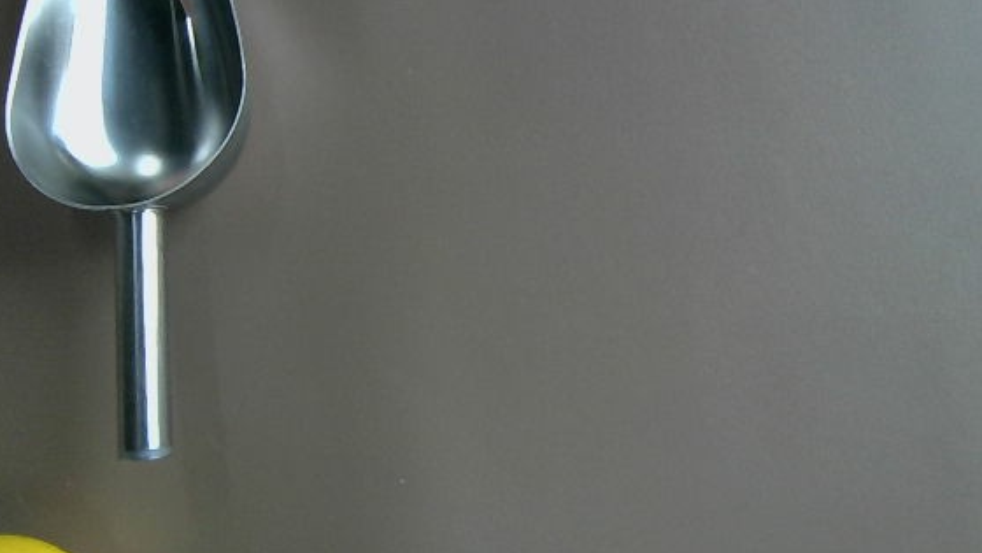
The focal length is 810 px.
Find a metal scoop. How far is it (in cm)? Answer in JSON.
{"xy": [125, 97], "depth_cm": 34.4}
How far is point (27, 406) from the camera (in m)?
0.358
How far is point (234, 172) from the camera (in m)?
0.360
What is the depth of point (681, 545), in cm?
34.9
